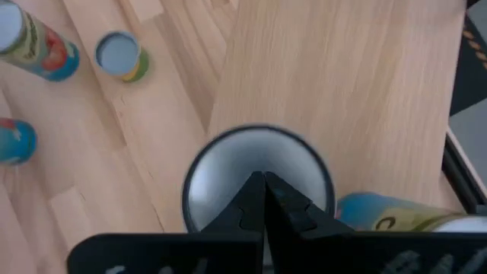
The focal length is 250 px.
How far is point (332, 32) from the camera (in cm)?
21.9
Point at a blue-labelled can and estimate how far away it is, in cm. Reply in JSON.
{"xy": [17, 133], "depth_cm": 33.7}
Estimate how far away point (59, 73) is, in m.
0.355
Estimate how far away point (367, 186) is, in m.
0.203
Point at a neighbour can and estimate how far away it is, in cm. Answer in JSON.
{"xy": [369, 211], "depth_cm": 16.0}
